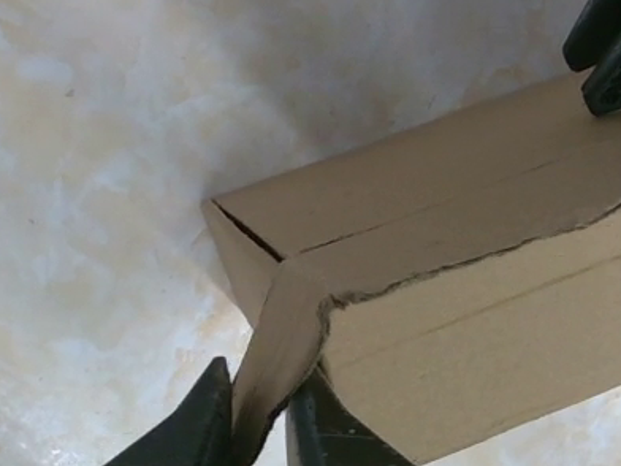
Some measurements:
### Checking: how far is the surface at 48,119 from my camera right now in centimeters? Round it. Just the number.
32

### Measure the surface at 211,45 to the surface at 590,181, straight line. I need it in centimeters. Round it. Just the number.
21

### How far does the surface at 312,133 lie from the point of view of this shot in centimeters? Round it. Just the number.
35

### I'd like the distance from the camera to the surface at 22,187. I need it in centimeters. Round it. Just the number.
32

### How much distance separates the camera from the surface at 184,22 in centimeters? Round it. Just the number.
33

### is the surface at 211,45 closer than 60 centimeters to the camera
yes

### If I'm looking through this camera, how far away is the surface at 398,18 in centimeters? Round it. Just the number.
36

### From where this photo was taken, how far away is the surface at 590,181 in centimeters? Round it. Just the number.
18

